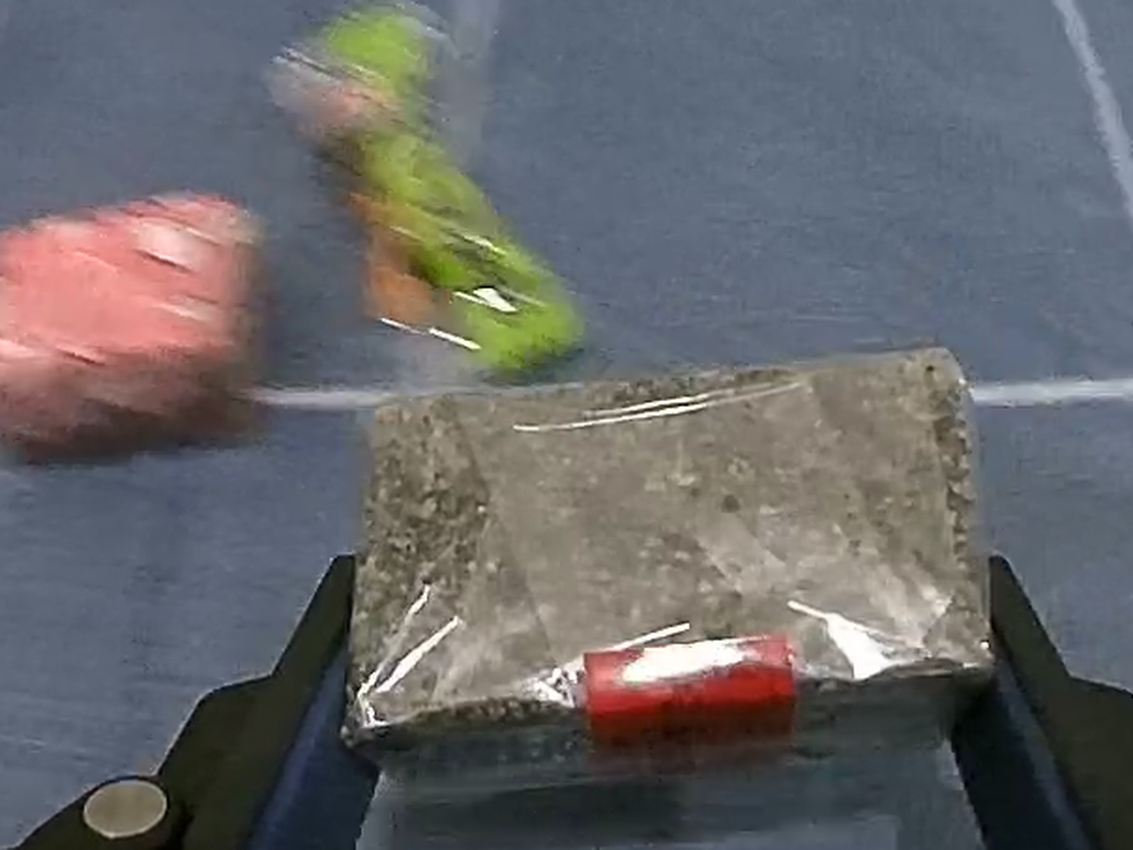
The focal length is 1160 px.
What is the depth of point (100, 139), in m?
0.212
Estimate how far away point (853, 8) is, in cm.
22.7
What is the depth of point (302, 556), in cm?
16.0
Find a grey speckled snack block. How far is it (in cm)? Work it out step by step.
Pixel: (544, 523)
Opposite edges: (357, 599), (978, 541)
Apparent size = sqrt((978 - 357)^2 + (599 - 541)^2) = 624 px
Actual size: about 5.6 cm
Depth = focal length * actual size / apparent size = 1160 * 5.6 / 624 = 10.4 cm
